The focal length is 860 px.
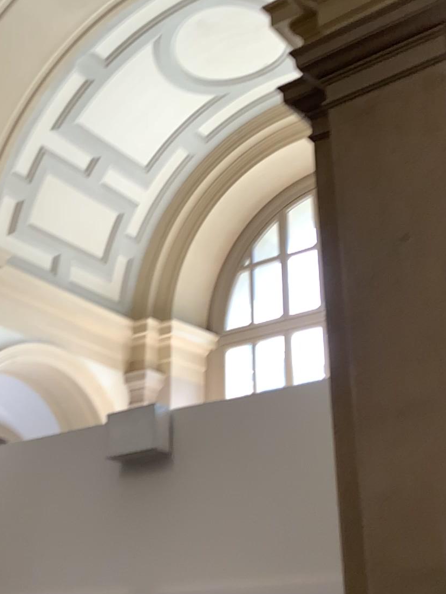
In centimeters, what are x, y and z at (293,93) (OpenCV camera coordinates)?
(33, -96, 405)

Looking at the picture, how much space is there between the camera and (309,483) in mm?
4503

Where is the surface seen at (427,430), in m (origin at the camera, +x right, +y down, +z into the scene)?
(0.71, 0.46, 3.06)

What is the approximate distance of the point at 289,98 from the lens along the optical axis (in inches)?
161

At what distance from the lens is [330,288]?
3.59 metres

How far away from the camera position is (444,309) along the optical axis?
3179 millimetres

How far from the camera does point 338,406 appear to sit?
130 inches

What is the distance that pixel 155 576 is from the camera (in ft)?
15.8

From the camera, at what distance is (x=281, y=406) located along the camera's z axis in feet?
15.6

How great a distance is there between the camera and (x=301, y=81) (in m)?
3.97

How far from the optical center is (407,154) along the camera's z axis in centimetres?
347

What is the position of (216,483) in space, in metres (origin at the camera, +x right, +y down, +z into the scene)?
(-0.04, 1.04, 4.86)
